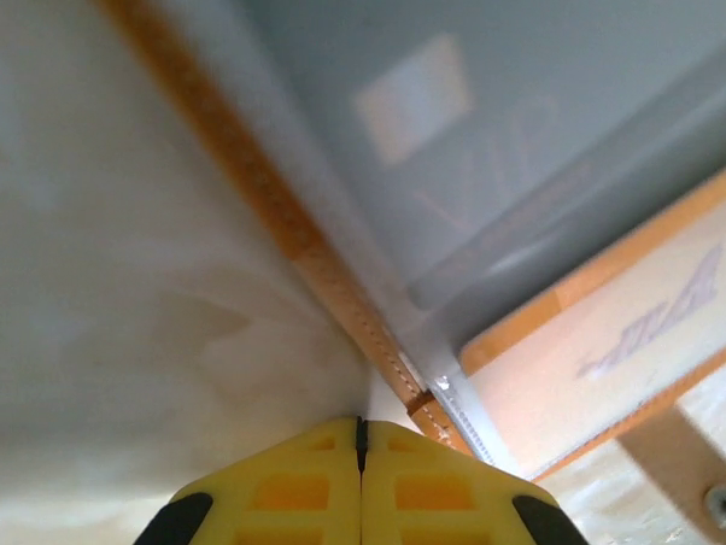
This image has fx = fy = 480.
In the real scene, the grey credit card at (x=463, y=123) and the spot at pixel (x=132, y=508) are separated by 85mm, point to point.
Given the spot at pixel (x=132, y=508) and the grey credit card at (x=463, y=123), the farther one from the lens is the spot at pixel (x=132, y=508).
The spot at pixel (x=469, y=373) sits 94mm from the camera.
